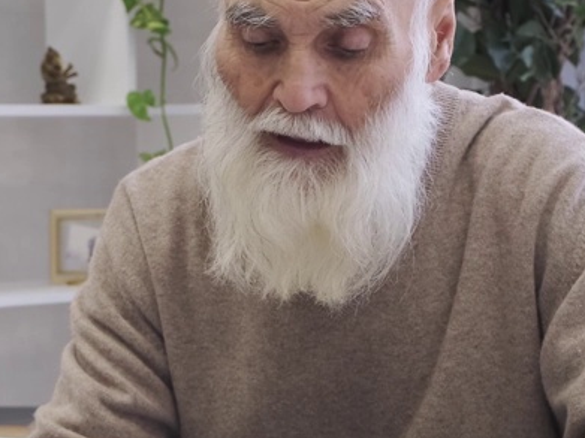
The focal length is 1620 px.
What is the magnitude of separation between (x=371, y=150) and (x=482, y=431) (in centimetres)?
27

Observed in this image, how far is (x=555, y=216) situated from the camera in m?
1.47

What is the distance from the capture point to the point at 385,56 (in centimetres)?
147

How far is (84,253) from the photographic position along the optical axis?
3.30 m

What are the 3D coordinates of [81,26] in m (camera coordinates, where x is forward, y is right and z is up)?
(3.34, -0.44, 0.40)

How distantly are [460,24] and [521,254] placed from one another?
1.32 m

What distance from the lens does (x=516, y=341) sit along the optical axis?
149 cm

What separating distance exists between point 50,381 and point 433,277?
224 centimetres

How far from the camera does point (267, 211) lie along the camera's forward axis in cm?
149

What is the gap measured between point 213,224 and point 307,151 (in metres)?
0.14

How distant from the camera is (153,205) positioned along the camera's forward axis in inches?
63.7

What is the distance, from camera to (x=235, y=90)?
1506 mm

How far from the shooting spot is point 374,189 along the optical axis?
1.48 m

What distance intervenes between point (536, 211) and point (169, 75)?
7.31ft

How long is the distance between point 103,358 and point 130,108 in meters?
1.59

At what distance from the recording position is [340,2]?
144cm

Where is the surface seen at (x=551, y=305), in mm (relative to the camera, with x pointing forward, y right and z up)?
(1474, 228, -78)

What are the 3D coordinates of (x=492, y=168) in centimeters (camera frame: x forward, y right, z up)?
(153, 18, 5)
